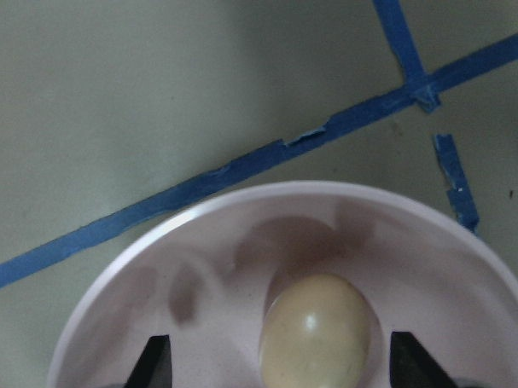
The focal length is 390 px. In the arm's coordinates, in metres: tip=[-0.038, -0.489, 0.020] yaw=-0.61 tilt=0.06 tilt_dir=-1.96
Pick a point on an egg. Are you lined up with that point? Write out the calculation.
Egg: at (316, 340)
Going straight down, the gripper lands at: (277, 347)
Gap right in the picture: about 0.013 m
Gap up in the picture: about 0.010 m
Picture right, in the arm's axes = (cos(yaw), sin(yaw)) = (cos(-0.61), sin(-0.61)) = (0.820, -0.573)
Picture up, in the arm's axes = (-sin(yaw), cos(yaw)) = (0.573, 0.820)
Move = gap right * picture right + gap up * picture up = 0.013 * (0.820, -0.573) + 0.010 * (0.573, 0.820) = (0.016, 0.001) m
Goal = tip + move = (-0.038, -0.489) + (0.016, 0.001) = (-0.022, -0.488) m
Distance to move = sqrt(0.016^2 + 0.001^2) = 0.016 m
Lined up (within 0.02 m)? 0.016 < 0.02, so yes
